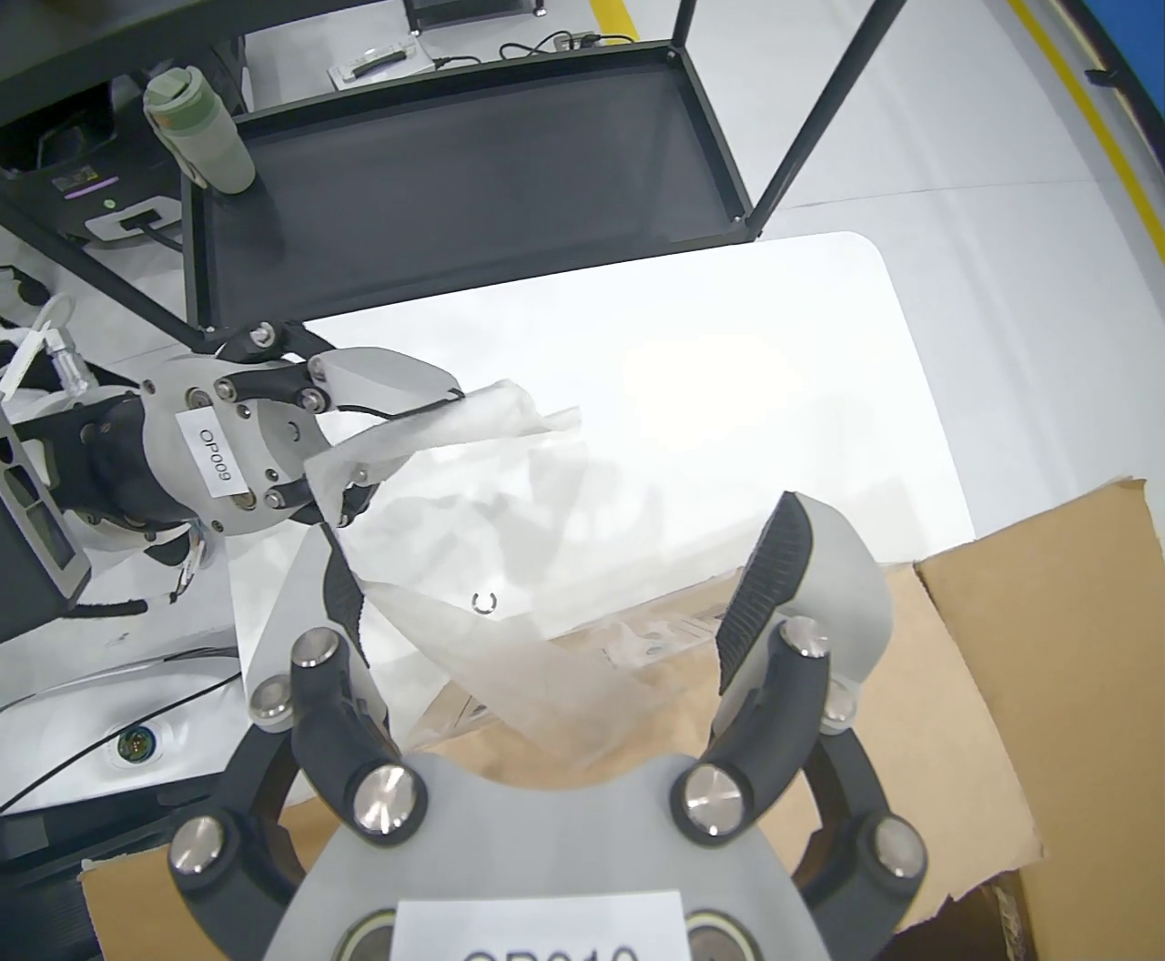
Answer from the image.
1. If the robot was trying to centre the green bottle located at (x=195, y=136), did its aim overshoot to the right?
yes
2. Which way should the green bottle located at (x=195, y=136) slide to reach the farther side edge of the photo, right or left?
right
